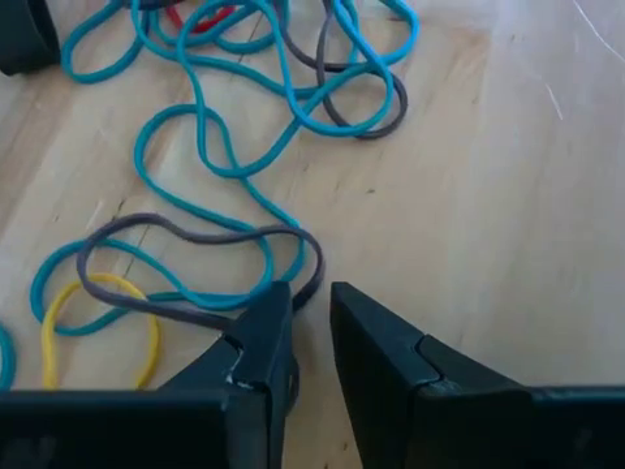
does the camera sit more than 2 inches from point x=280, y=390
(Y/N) Y
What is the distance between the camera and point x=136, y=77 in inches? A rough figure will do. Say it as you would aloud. Six inches
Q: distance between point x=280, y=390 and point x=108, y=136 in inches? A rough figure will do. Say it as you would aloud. Four inches
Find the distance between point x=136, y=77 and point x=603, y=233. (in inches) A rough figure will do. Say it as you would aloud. Six inches
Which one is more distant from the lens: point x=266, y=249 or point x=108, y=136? Point x=108, y=136
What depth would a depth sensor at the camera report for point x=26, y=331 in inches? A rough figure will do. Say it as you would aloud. Five inches
